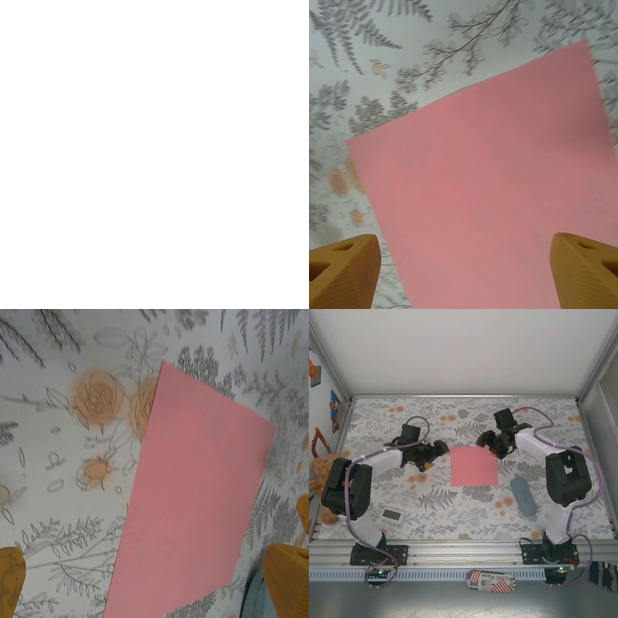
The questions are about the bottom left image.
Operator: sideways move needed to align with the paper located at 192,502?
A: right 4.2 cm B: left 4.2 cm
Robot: A: right 4.2 cm
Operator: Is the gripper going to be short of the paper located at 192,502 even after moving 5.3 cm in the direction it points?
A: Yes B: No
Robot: A: Yes
